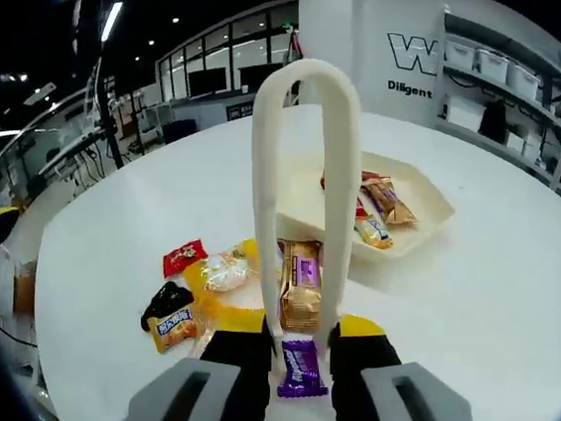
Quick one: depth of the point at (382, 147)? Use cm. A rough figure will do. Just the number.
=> 41
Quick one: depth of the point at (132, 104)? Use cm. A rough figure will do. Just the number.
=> 178
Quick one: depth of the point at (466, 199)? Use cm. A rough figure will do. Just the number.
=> 24
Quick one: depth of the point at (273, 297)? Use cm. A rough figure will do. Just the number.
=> 7
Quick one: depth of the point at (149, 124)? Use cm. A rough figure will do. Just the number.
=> 380
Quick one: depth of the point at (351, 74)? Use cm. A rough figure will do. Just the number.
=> 191
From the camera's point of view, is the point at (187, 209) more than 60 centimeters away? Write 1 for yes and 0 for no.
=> 0
